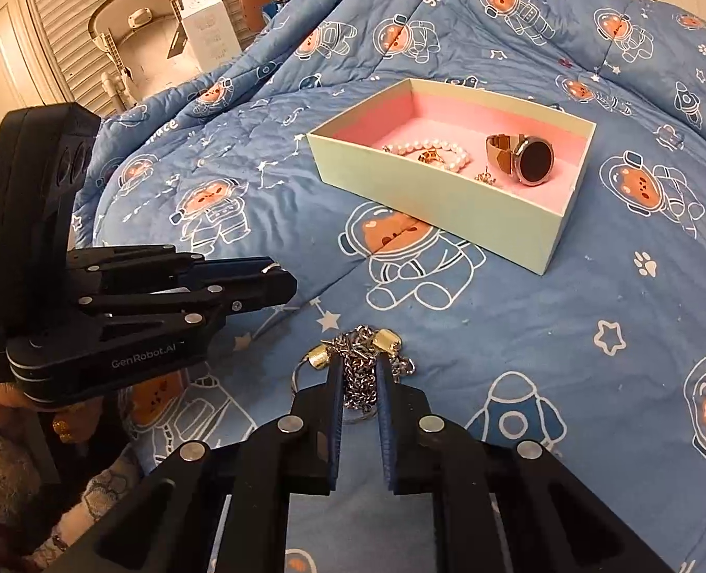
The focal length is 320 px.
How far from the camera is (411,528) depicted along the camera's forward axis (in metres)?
0.101

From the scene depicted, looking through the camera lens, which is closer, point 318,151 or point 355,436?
point 355,436

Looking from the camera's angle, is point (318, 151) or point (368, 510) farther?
point (318, 151)

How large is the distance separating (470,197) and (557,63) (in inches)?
15.88

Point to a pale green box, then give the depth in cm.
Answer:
(437, 203), 19.3 cm

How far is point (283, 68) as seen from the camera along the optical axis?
0.452 meters

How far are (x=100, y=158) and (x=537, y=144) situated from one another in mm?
613

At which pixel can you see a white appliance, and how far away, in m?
(150, 41), 0.922 m

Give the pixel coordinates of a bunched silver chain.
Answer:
(361, 380)

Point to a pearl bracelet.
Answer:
(432,148)

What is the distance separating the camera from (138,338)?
0.302 feet

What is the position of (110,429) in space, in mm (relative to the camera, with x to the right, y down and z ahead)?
(-153, 92, 145)

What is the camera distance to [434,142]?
0.877 feet

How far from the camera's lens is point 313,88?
456mm

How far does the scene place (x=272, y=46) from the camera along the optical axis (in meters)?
0.434

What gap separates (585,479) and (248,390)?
6.72 inches

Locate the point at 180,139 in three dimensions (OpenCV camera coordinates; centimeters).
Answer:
(-29.0, -24.4, 44.1)

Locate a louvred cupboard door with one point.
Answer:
[61,15]

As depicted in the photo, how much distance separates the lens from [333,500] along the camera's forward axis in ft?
0.378

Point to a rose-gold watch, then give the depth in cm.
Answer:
(526, 161), 20.3 cm

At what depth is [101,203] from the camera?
39.5 centimetres

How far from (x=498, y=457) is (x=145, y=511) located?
0.265 feet

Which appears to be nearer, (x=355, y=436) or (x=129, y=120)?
(x=355, y=436)
